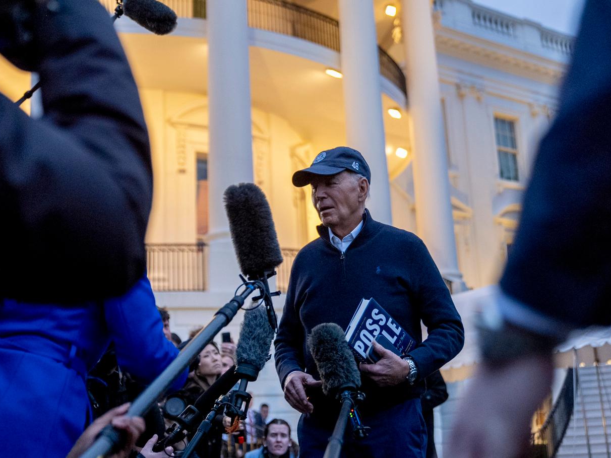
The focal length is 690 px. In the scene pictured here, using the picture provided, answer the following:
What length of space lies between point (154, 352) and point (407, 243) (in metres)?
1.41

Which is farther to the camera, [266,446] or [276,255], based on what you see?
[266,446]

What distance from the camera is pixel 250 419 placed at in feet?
26.0

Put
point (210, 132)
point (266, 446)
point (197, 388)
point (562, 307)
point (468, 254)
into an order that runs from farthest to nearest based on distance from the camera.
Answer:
point (468, 254), point (210, 132), point (266, 446), point (197, 388), point (562, 307)

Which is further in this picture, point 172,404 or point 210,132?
point 210,132

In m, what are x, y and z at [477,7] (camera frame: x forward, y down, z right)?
(21.27, -6.87, 5.33)

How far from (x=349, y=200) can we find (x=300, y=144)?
14150 millimetres

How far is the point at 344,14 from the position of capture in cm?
1414

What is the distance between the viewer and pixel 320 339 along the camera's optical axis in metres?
2.48

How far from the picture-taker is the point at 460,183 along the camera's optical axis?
19479mm

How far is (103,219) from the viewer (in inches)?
33.2

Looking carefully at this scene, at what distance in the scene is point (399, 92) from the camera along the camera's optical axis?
52.2 feet

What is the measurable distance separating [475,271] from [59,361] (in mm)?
18352

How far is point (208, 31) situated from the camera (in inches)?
494

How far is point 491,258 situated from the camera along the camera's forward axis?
2015 cm

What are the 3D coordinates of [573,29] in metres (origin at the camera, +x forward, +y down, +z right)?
(0.91, -0.27, 0.36)

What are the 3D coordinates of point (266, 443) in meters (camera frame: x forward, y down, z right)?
(6.07, 1.89, -0.34)

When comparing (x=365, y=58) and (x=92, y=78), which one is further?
(x=365, y=58)

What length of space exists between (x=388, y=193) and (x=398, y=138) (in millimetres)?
4660

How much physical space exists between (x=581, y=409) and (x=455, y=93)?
10.1 metres

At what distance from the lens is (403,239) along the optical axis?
315cm

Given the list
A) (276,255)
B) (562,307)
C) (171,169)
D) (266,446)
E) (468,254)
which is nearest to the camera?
(562,307)

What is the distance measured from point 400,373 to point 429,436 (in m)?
2.19
